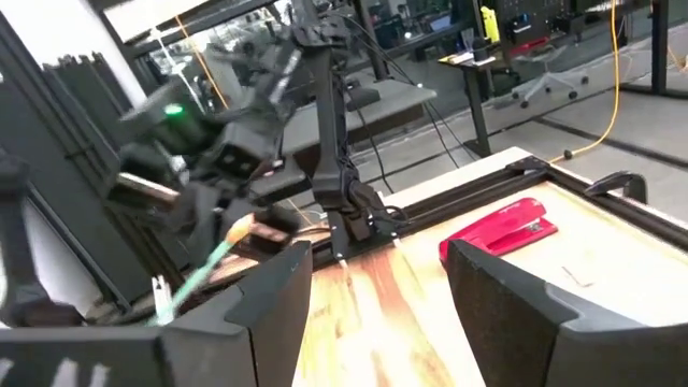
How far off is pixel [122, 20] from whoever took this picture? Reply in plain English.
About 3.06 m.
Find the distance between pixel [338, 271] and the camera. Reply in plain English.
Somewhere near 0.63 m.
What is the depth value of pixel [141, 27]? Reply in plain English.
3.10 m.
